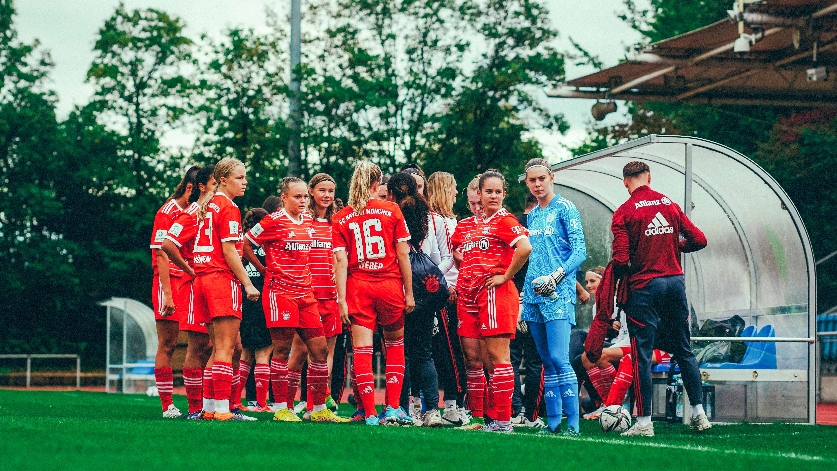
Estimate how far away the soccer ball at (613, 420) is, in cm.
1364.1
